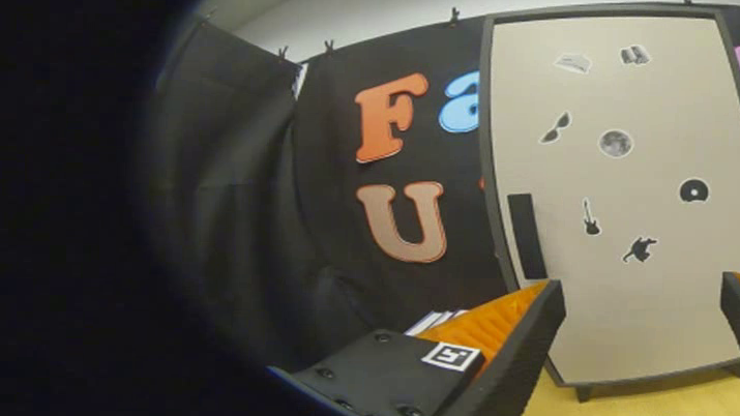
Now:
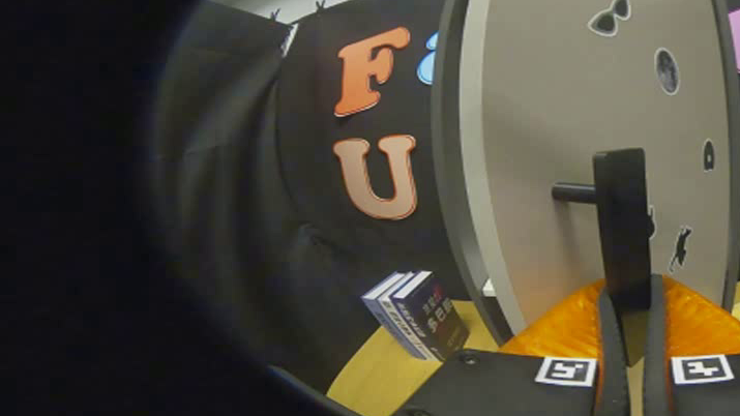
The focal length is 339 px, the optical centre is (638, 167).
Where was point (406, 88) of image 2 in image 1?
[428, 136]
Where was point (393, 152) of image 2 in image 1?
[420, 198]
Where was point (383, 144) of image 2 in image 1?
[409, 190]
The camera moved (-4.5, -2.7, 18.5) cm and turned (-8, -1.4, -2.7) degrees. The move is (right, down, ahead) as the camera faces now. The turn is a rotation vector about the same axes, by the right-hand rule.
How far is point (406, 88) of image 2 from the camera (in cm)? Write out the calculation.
Same point in image 1: (428, 136)
Lens distortion: too large to triangulate
Estimated depth ≈ 65.4 cm
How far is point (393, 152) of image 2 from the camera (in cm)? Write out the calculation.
Same point in image 1: (420, 198)
Lens distortion: too large to triangulate
Estimated depth ≈ 63.7 cm
